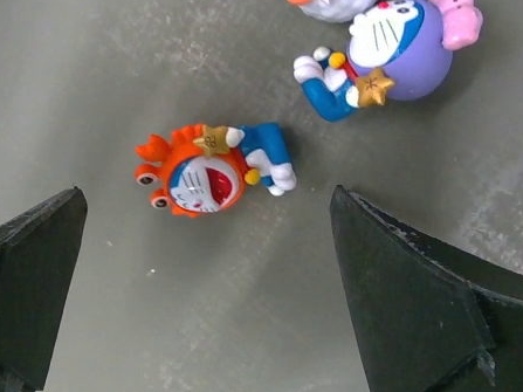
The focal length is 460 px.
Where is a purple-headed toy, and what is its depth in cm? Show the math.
Location: (407, 39)
Endpoints: (369, 10), (417, 97)
Size in the image = √((417 − 369)² + (97 − 10)²) = 99 px
Physical size ≈ 2.8 cm
Depth = focal length × physical size / size in the image = 460 × 2.8 / 99 = 13.0 cm
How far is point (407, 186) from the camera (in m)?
0.15
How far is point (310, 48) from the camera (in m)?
0.15
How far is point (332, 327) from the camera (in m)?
0.16
